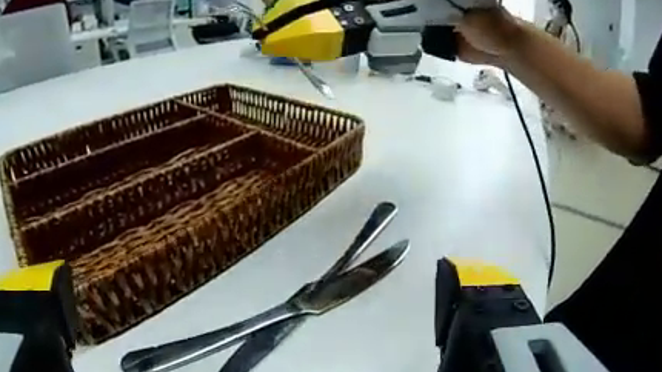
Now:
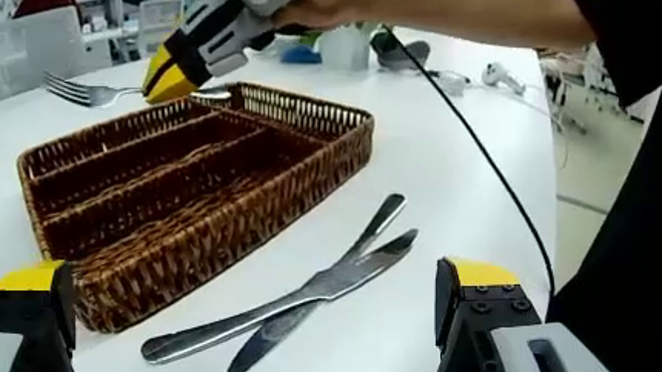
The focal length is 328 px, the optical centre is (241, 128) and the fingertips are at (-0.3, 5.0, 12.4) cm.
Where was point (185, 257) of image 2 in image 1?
[166, 267]
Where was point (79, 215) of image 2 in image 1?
[58, 221]
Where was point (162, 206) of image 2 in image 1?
[144, 212]
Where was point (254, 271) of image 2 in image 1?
[238, 283]
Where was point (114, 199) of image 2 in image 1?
[95, 204]
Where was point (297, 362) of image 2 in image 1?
out of view
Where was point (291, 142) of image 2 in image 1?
[279, 147]
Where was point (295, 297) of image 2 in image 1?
[282, 310]
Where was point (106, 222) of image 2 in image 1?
[86, 228]
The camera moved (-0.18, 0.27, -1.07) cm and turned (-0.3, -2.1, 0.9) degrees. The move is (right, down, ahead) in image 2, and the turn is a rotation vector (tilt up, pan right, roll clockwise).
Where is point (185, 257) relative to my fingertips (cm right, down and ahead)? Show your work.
In image 1: (166, 267)
Lens distortion: too large to triangulate
Depth by eye ≈ 20.1 cm
Right of the camera ≈ -3.7 cm
Down from the camera ≈ 8.5 cm
Offset = (right, down, depth) - fingertips = (-3.7, 8.5, 20.1) - (-0.3, 5.0, 12.4) = (-3.4, 3.5, 7.7) cm
Would closing now pinch that exact spot? no
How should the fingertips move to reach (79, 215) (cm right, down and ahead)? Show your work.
In image 1: (58, 221)
Lens distortion: too large to triangulate
Depth by eye ≈ 22.7 cm
Right of the camera ≈ -12.7 cm
Down from the camera ≈ 6.9 cm
Offset = (right, down, depth) - fingertips = (-12.7, 6.9, 22.7) - (-0.3, 5.0, 12.4) = (-12.4, 1.9, 10.3) cm
Would closing now pinch that exact spot? no
